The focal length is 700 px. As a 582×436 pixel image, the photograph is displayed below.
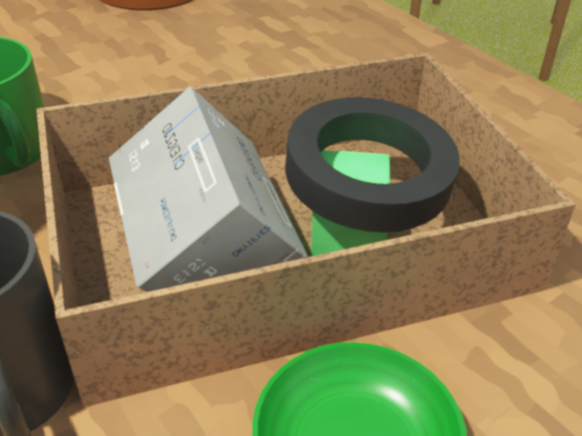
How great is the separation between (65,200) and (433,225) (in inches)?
10.75

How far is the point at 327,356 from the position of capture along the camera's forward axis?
0.400 m

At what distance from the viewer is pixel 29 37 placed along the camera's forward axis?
732mm

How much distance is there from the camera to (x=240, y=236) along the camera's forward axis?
15.26 inches

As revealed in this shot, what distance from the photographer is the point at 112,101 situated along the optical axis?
1.635ft

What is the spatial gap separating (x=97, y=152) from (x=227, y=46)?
9.91 inches

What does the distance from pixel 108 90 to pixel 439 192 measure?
0.358 meters

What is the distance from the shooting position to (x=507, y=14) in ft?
7.336

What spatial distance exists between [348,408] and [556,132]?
350mm

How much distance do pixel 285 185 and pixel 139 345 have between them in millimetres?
206

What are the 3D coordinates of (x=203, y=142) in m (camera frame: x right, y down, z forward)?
(-0.052, -0.045, 0.421)

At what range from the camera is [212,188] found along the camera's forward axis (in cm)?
39.2

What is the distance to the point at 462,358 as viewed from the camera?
0.422m

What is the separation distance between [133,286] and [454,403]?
21.7 centimetres

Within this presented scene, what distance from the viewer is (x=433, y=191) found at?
43.2 centimetres

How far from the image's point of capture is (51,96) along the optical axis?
0.644 m

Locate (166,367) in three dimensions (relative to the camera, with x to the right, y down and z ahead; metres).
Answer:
(-0.069, 0.084, 0.394)

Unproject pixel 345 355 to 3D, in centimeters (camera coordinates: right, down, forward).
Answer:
(3.1, 7.9, 40.2)
